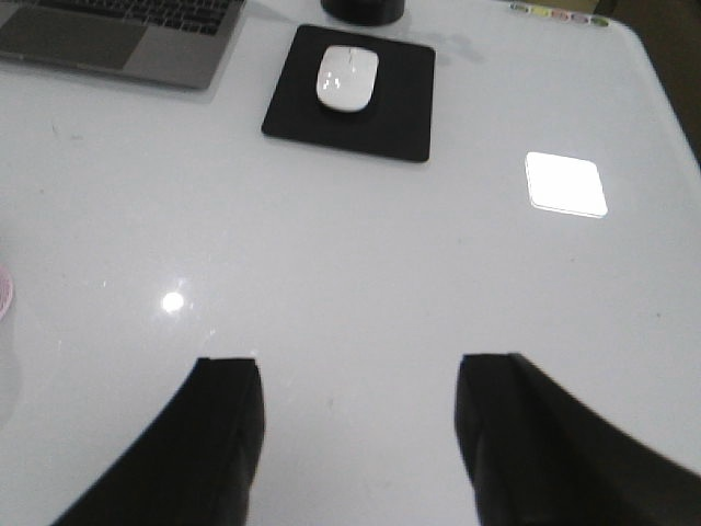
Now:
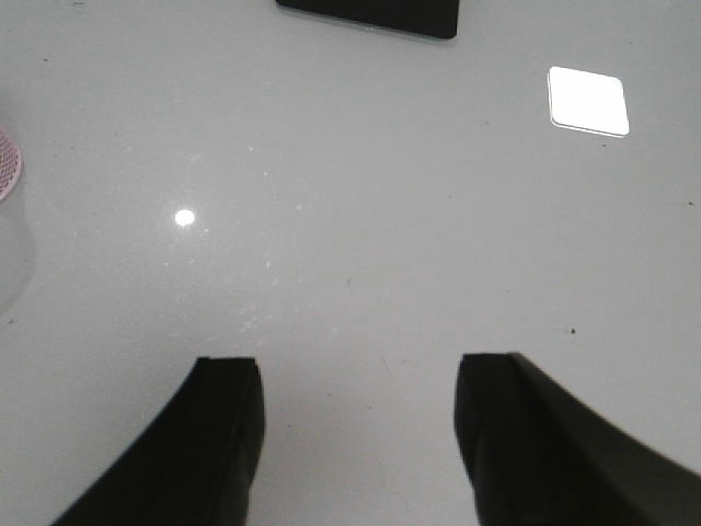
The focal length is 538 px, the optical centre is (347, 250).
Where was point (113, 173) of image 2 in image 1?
[101, 300]
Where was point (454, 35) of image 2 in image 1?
[427, 159]
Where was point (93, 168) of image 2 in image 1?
[82, 295]
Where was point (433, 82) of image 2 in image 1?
[408, 203]
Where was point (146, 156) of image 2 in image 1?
[134, 282]
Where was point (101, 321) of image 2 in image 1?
[80, 456]
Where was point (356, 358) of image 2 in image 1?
[337, 489]
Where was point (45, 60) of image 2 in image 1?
[42, 191]
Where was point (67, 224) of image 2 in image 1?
[53, 353]
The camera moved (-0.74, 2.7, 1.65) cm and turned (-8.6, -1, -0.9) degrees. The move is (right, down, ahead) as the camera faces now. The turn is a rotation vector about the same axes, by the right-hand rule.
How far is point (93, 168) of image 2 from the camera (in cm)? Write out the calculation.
In image 1: (82, 295)
Lens distortion: small
Without the rotation = (82, 295) rotated by (8.6, 1, 0.9) degrees = (94, 210)
Disparity in y = 210 − 168 = 42 px
Pixels from centre = 210 − 250 = -40 px
Depth = (focal length × move down − pixels from centre × move ahead) ÷ disparity = (538 × 2.7 − (-40) × 1.65) ÷ 42 = (1452.6 − (-66)) ÷ 42 = 1518.6 ÷ 42 = 36.2 cm
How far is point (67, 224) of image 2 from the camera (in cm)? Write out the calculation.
In image 1: (53, 353)
Lens distortion: small
Without the rotation = (53, 353) rotated by (8.6, 1, 0.9) degrees = (69, 266)
Disparity in y = 266 − 224 = 42 px
Pixels from centre = 266 − 250 = 16 px
Depth = (focal length × move down − pixels from centre × move ahead) ÷ disparity = (538 × 2.7 − 16 × 1.65) ÷ 42 = (1452.6 − 26.4) ÷ 42 = 1426.2 ÷ 42 = 34.0 cm
